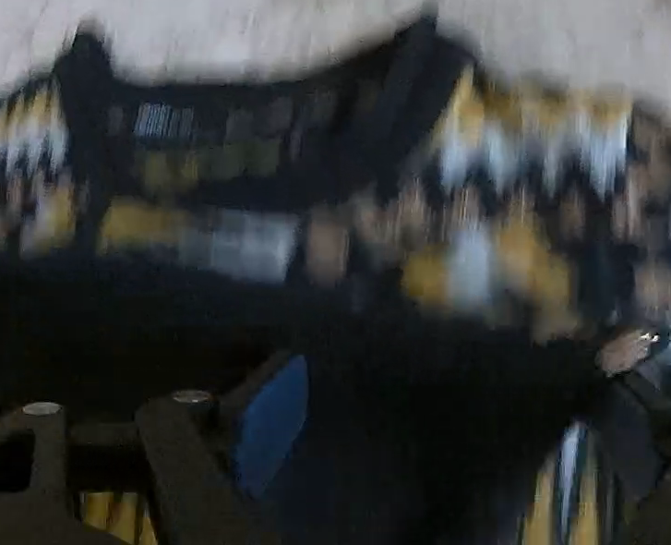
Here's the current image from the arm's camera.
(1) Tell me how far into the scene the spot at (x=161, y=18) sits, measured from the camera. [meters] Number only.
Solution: 0.308
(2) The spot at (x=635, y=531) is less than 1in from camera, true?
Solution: No.
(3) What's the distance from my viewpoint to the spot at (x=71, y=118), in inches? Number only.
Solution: 11.5
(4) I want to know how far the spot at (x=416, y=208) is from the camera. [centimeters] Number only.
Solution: 20.5
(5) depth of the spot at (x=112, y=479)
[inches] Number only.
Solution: 3.6
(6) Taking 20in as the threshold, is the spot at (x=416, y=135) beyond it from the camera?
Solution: No.
